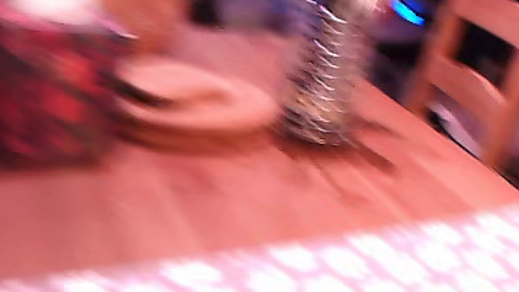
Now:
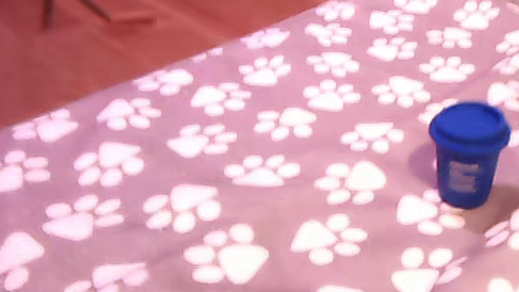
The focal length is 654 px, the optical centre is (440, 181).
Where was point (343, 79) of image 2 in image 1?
[490, 278]
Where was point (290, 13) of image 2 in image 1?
[460, 218]
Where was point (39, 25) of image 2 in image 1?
[293, 181]
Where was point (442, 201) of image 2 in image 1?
out of view
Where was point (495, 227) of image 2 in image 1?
out of view
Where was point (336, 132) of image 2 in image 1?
out of view
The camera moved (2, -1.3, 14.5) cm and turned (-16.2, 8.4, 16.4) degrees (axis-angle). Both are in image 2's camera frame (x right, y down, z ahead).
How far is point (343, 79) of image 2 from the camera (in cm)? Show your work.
Match in image 1: (490, 278)
Lens distortion: small
Without the rotation = (490, 278) rotated by (16.2, -8.4, -16.4) degrees = (393, 90)
Parallax in x = 393 - 343 = 50 px
Pixels from centre = 393 - 440 = -47 px
Depth = (focal length × move right - pixels from centre × move ahead) / parallax = (654 × 2 - (-47) × 14.5) / 50 = (1308 - (-681.5)) / 50 = 1989.5 / 50 = 39.8 cm
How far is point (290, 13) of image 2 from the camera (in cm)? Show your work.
Match in image 1: (460, 218)
Lens distortion: small
Without the rotation = (460, 218) rotated by (16.2, -8.4, -16.4) degrees = (347, 39)
Parallax in x = 347 - 290 = 57 px
Pixels from centre = 347 - 440 = -93 px
Depth = (focal length × move right - pixels from centre × move ahead) / parallax = (654 × 2 - (-93) × 14.5) / 57 = (1308 - (-1348.5)) / 57 = 2656.5 / 57 = 46.6 cm
